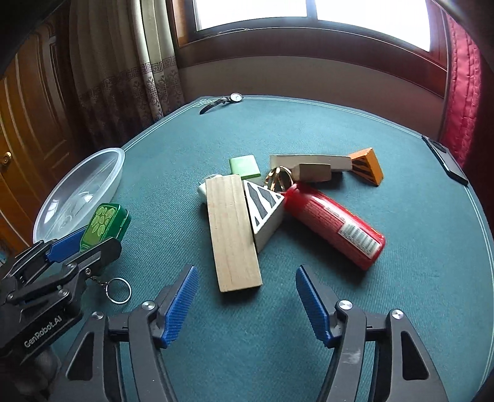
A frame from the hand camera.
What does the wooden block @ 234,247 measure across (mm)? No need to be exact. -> 29 mm
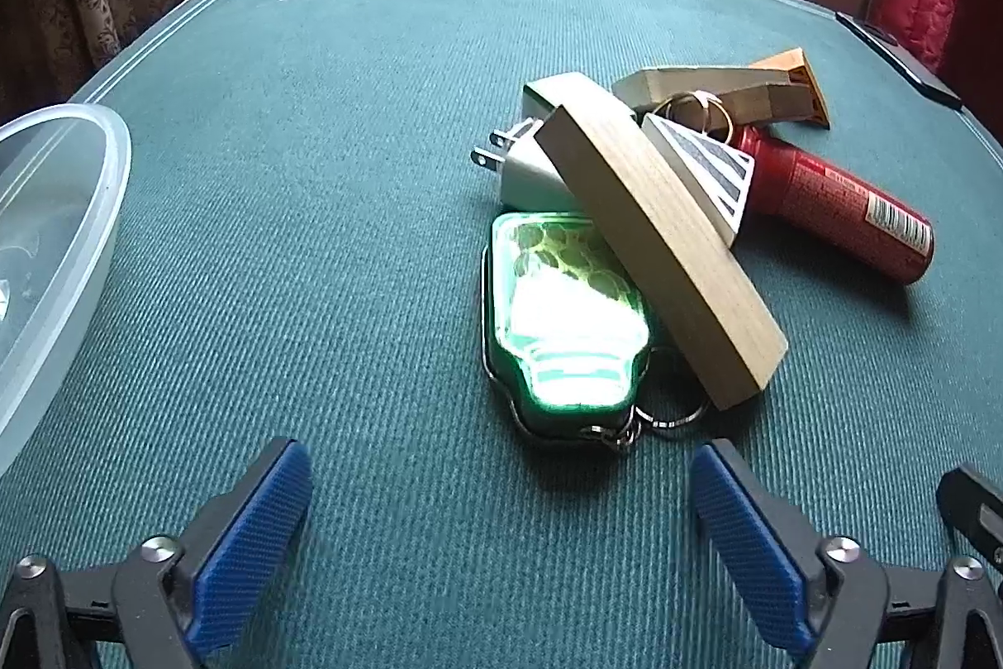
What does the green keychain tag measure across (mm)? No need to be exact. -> 39 mm
